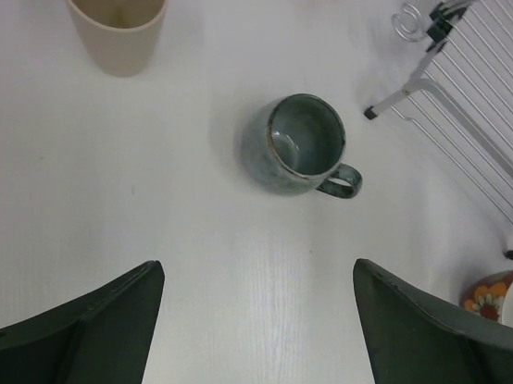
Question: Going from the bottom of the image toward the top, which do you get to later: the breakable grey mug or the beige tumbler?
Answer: the beige tumbler

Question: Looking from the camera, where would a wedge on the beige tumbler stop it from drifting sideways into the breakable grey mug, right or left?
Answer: right

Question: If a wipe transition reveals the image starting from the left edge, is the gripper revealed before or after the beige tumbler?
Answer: after

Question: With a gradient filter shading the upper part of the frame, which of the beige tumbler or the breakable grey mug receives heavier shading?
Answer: the beige tumbler

